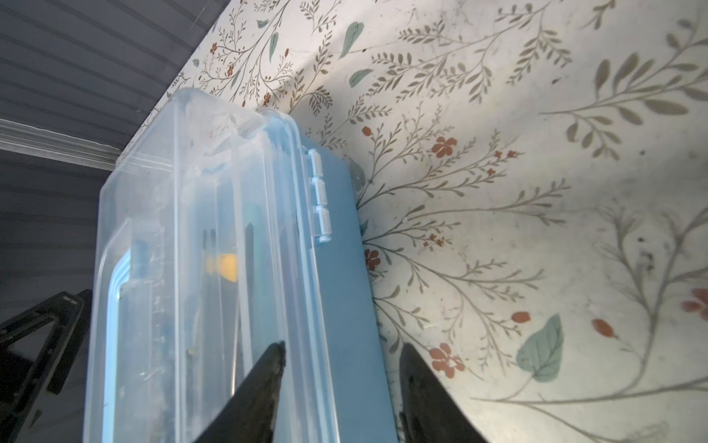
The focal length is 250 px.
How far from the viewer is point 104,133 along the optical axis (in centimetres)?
62.7

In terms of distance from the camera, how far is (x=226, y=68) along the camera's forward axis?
35.1 centimetres

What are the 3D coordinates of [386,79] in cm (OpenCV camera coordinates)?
(3.6, -10.1, 19.6)

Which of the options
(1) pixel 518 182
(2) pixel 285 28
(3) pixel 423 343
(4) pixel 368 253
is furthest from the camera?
(2) pixel 285 28

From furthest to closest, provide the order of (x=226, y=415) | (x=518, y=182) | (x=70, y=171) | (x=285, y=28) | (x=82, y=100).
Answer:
(x=70, y=171)
(x=82, y=100)
(x=285, y=28)
(x=518, y=182)
(x=226, y=415)

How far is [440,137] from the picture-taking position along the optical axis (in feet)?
0.548

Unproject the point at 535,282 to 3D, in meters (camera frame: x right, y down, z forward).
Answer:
(0.102, 0.033, 0.130)

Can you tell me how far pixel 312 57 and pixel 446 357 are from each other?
10.54 inches

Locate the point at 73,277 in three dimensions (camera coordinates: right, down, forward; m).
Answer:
(-0.621, 0.133, 0.574)

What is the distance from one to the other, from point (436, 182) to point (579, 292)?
0.291ft

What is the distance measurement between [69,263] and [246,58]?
2.103 feet

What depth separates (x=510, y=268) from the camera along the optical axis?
0.137 m

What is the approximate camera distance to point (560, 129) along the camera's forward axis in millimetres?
131

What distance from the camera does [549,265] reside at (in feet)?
0.420

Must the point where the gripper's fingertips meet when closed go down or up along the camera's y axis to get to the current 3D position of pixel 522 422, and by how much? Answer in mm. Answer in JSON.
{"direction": "down", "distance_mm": 49}

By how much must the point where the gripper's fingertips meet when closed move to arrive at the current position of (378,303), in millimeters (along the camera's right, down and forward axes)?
(28, 9, 87)

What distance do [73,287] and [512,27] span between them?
87.2 cm

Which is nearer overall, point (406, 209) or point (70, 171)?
point (406, 209)

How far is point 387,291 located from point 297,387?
0.092 metres

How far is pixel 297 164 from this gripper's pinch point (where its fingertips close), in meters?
0.086

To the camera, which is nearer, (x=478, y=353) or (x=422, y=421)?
(x=422, y=421)

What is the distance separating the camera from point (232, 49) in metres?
0.346

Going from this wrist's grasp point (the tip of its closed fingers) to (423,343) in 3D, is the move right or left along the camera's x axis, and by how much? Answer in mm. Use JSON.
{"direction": "right", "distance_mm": 54}

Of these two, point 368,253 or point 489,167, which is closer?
point 489,167

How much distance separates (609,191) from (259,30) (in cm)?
36.5

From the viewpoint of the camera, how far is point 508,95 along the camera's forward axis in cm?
14.6

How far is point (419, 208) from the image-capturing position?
17.1cm
